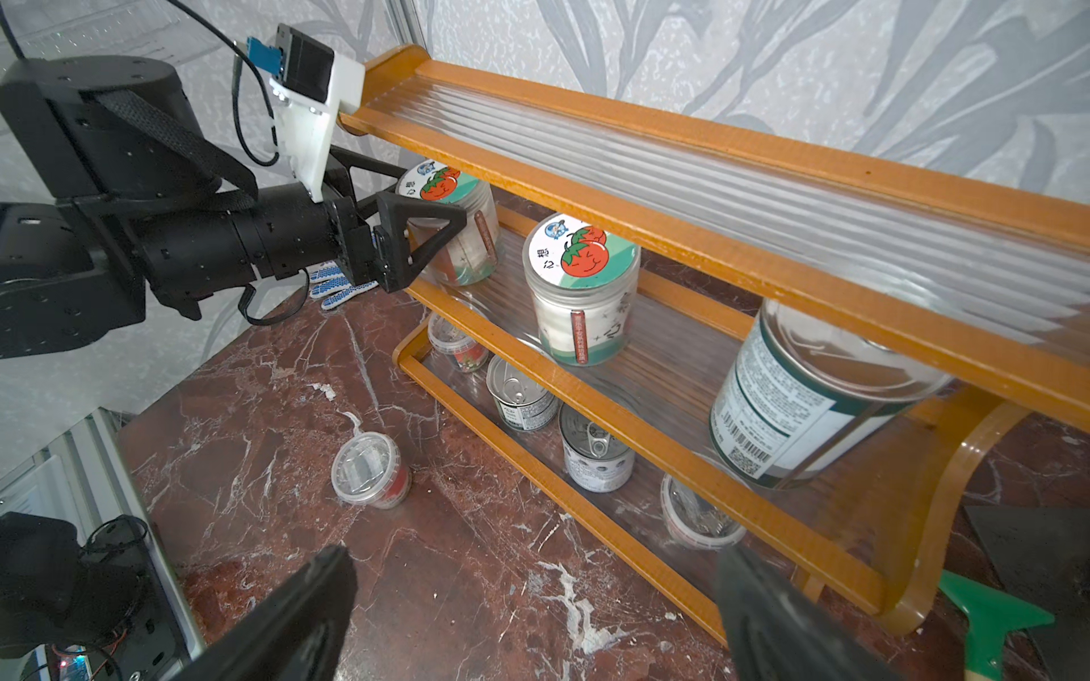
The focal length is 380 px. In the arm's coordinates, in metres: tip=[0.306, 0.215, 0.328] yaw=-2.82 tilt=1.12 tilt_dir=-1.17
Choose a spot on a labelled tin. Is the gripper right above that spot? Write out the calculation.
Labelled tin: pixel (783, 400)
Where the gripper would land: (587, 629)
Offset right in the picture ≈ 0.109 m
Offset up in the picture ≈ 0.074 m
Picture right, in the arm's axes = (cos(yaw), sin(yaw)) = (cos(-2.82), sin(-2.82)) = (-0.949, -0.316)
Picture up, in the arm's axes = (-sin(yaw), cos(yaw)) = (0.316, -0.949)
Move = offset right × picture right + offset up × picture up = 0.109 × (-0.949, -0.316) + 0.074 × (0.316, -0.949) = (-0.080, -0.105) m
Target = tip + move = (0.306, 0.215) + (-0.080, -0.105) = (0.226, 0.110) m
Length of the move = √((-0.080)² + (-0.105)²) = 0.132 m
Lined up (within 0.02 m)? 0.132 ≥ 0.02, so no
